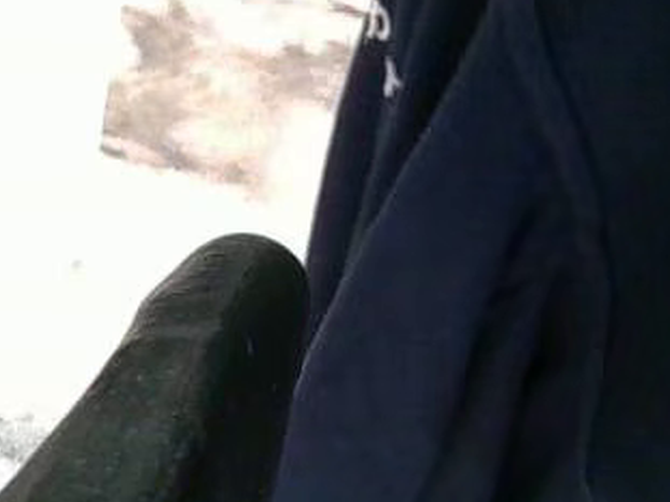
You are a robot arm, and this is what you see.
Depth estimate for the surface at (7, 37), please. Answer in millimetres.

Roughly 1059 millimetres from the viewpoint.

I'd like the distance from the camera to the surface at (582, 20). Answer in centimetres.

Close to 10.7 centimetres.

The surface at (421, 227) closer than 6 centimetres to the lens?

no

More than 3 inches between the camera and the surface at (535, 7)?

yes

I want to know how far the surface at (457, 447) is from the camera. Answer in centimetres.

Estimated at 18.0 centimetres.

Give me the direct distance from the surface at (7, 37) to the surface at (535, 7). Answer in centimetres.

Around 104.7 centimetres.

